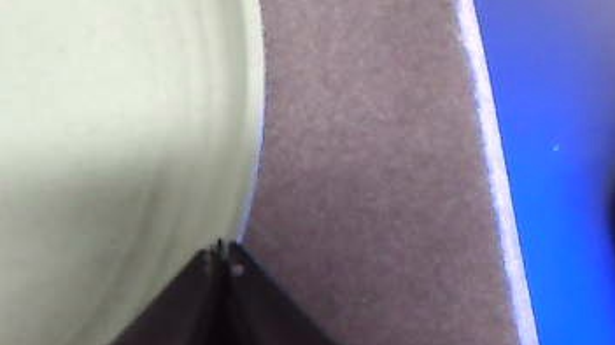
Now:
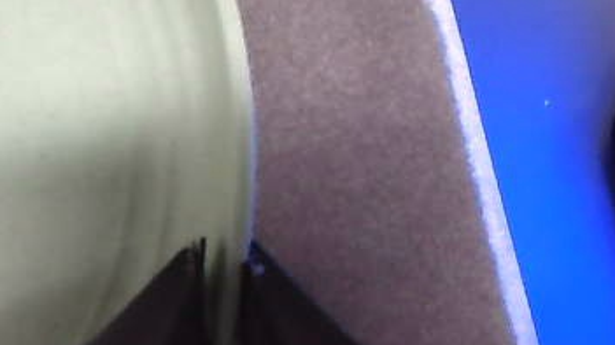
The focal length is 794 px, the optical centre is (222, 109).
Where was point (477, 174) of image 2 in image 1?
[498, 203]
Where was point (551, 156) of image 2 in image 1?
[557, 202]
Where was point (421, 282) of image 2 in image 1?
[437, 302]
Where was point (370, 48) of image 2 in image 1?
[403, 77]
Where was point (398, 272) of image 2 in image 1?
[416, 291]
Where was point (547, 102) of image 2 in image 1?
[557, 148]
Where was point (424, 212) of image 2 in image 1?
[445, 236]
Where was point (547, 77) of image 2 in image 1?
[559, 124]
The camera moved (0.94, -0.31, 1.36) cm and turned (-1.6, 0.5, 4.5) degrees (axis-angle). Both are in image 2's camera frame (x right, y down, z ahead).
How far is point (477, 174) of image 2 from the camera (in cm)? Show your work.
Match in image 1: (498, 203)
Lens distortion: small
Corrected for the turn = (498, 203) rotated by (1.6, -0.5, -4.5) degrees = (495, 159)
Shift in x = 495 - 477 = 18 px
Pixels from centre = 495 - 222 = 273 px
Depth = (focal length * move right - pixels from centre * move ahead) / shift = (794 * 0.94 - 273 * 1.36) / 18 = (746.36 - 371.28) / 18 = 375.08 / 18 = 20.8 cm
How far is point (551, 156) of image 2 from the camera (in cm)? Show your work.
Match in image 1: (557, 202)
Lens distortion: small
Corrected for the turn = (557, 202) rotated by (1.6, -0.5, -4.5) degrees = (553, 153)
Shift in y = 153 - 156 = -3 px, too small to triangulate
Estimated depth: about 98.6 cm
